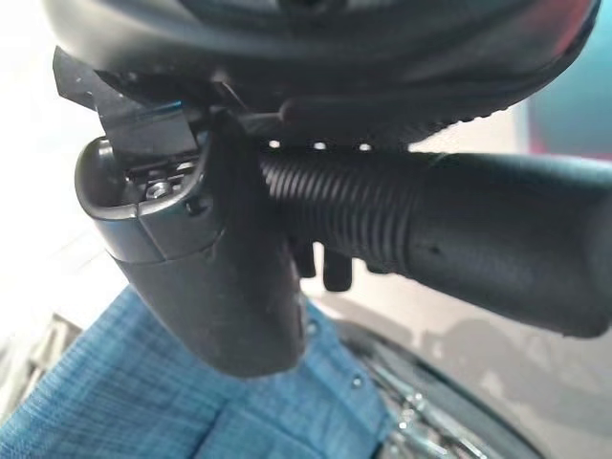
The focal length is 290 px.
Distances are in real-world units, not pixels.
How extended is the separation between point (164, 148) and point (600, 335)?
3.70 inches

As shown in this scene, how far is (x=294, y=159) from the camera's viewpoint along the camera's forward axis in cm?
8.1

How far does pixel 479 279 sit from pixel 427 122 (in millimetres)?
36

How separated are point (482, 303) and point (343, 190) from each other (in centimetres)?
4.1

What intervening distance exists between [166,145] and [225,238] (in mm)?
23

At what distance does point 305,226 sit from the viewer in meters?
0.08

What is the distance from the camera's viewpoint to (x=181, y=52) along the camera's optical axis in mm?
50

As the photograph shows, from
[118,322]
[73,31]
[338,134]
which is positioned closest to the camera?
[73,31]

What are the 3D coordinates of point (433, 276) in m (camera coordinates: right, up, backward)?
(0.029, -0.009, -0.066)

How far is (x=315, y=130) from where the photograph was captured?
0.07m

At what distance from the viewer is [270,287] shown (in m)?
0.08

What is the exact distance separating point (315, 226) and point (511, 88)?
5.0 cm

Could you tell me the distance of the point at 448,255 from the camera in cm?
6.1

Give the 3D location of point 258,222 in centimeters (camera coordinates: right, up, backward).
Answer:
(-1.2, 0.4, -7.3)

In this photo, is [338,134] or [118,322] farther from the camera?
[118,322]

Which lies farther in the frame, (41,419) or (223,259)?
(41,419)

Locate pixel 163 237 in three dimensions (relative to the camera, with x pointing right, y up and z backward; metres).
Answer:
(-0.031, 0.000, -0.062)

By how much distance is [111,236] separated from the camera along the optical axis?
0.201 ft

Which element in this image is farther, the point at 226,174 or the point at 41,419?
the point at 41,419

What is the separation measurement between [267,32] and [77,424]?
0.469 ft

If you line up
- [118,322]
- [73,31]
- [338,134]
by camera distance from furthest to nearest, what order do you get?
[118,322]
[338,134]
[73,31]

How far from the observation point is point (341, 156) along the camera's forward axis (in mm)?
76

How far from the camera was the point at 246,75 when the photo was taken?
0.180ft
